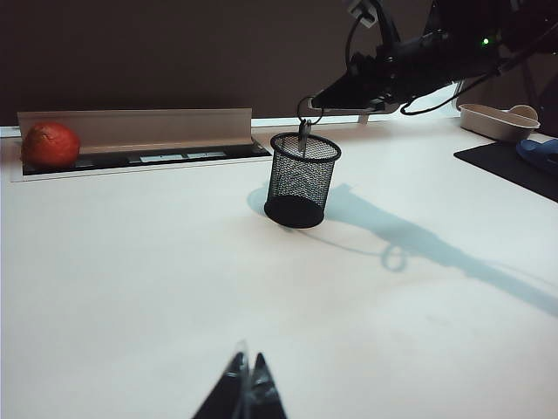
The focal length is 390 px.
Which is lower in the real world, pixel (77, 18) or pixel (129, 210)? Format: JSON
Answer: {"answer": "pixel (129, 210)"}
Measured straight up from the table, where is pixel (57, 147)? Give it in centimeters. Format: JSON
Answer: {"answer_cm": 3.1}
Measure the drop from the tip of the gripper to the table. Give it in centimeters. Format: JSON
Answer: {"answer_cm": 19.6}
